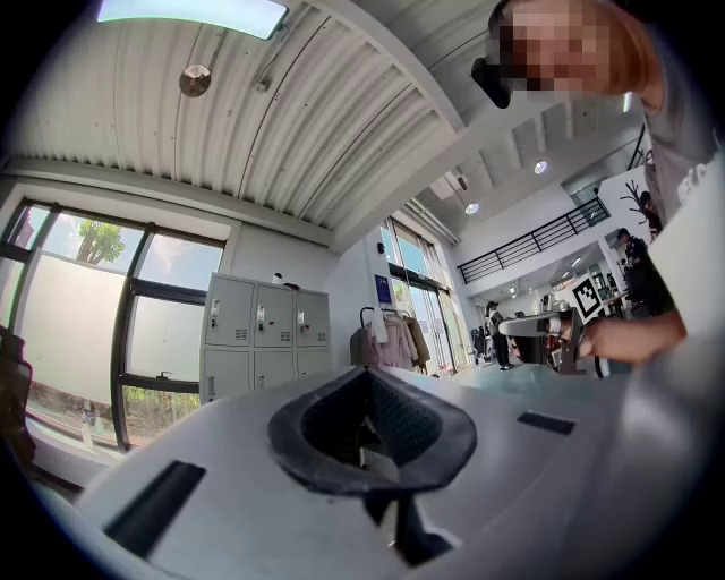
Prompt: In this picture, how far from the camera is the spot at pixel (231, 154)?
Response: Approximately 1.04 meters.

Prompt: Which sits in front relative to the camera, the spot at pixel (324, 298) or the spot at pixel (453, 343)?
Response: That would be the spot at pixel (324, 298).

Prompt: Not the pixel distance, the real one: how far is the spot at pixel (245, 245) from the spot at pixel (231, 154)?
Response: Around 0.87 meters, point to point.

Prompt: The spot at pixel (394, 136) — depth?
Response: I'd say 1.20 meters.

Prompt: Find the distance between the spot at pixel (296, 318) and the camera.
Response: It's about 1.20 meters away.

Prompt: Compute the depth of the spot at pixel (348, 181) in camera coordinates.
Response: Somewhere near 1.60 meters.

